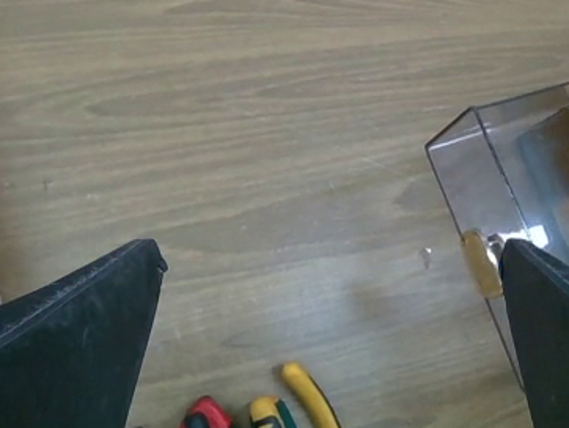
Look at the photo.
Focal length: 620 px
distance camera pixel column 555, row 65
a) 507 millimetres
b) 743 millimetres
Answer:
a
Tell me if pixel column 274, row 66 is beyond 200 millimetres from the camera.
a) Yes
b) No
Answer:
a
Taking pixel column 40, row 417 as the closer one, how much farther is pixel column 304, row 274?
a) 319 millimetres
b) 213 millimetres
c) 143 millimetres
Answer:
a
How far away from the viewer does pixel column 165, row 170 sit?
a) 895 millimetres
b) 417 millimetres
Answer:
b
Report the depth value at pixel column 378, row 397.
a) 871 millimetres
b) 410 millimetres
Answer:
b
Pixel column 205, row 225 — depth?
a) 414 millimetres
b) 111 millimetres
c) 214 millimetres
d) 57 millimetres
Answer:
a
